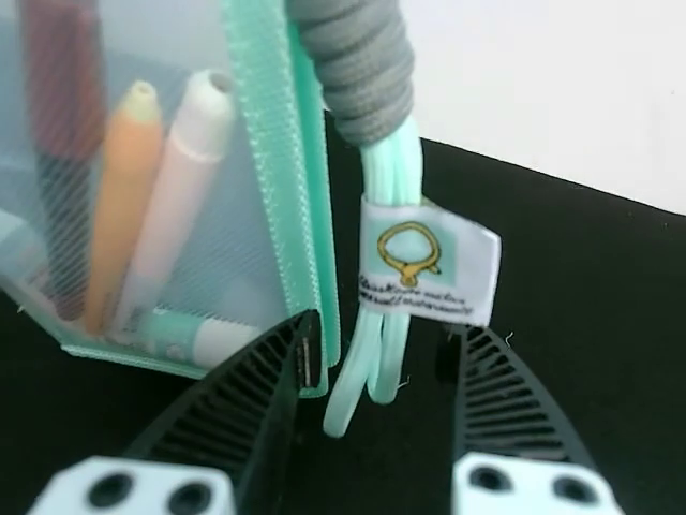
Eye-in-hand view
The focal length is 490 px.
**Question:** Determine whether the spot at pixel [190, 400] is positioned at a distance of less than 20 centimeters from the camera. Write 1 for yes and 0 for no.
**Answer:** 1

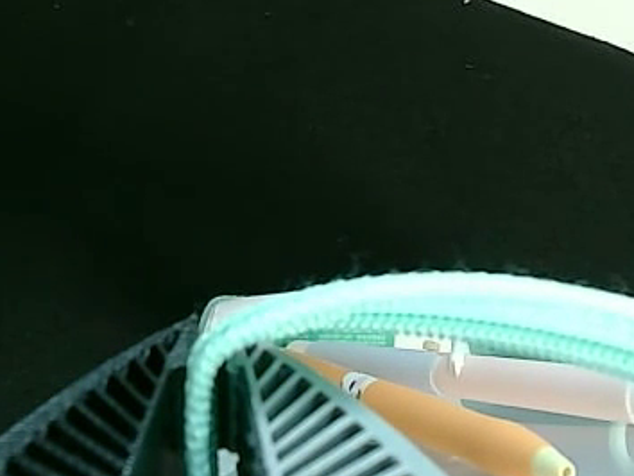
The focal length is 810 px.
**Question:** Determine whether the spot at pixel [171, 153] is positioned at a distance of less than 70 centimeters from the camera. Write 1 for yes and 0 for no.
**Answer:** 1

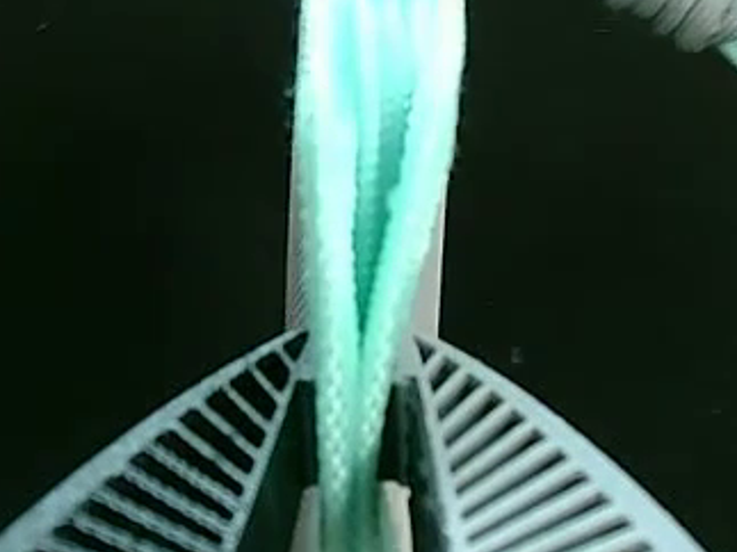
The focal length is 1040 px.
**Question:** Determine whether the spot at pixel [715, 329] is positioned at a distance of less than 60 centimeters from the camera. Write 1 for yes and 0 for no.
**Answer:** 1

